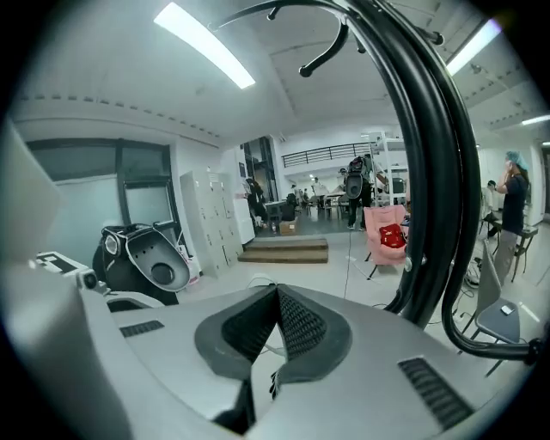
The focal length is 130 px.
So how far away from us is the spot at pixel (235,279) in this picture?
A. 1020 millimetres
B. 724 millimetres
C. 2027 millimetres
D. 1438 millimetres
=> C.
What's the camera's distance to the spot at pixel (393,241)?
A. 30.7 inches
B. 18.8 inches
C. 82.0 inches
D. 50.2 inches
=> D.
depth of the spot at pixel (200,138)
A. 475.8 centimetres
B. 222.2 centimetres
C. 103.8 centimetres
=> B.
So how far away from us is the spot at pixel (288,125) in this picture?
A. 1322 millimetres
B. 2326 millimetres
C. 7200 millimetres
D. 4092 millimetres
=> B.
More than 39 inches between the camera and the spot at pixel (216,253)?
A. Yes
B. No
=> A.
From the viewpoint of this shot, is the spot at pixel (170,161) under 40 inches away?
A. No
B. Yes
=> A.
